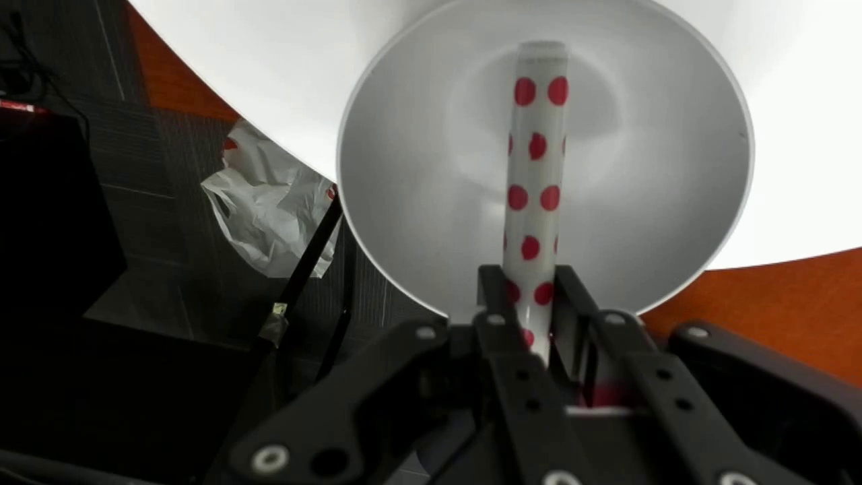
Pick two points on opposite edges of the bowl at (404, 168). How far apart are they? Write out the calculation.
True size: about 15.9 cm
Edges: (338, 157), (753, 157)
Apparent size = 753 - 338 = 415 px
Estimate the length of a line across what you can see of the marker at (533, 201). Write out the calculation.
True size: about 1.7 cm
Edges: (507, 200), (560, 204)
Apparent size = sqrt((560 - 507)^2 + (204 - 200)^2) = 53 px
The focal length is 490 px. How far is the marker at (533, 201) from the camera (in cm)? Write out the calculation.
Distance from the camera = focal length * true size / apparent size = 490 * 1.7 / 53 = 15.7 cm
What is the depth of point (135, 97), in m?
1.165
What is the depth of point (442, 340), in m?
0.121
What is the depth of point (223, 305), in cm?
160.7
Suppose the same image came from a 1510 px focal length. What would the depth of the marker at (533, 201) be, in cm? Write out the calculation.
Distance from the camera = focal length * true size / apparent size = 1510 * 1.7 / 53 = 48.4 cm
